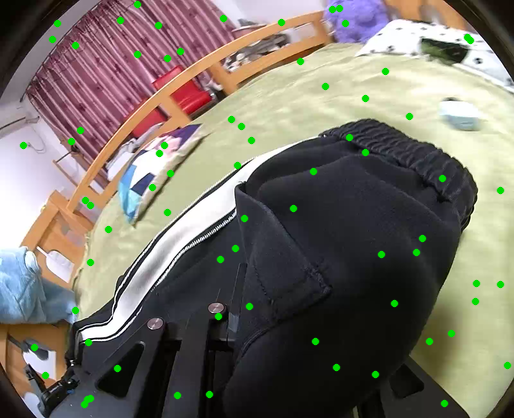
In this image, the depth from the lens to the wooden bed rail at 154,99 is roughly 25.3 inches.
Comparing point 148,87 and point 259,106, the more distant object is point 148,87.
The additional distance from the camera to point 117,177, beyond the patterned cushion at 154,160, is 12.3 inches.
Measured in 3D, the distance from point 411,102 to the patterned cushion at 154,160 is 23.7 inches.
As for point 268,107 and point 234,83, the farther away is point 234,83.
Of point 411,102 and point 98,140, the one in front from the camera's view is point 411,102.
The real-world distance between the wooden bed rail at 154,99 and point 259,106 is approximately 19.7 inches.
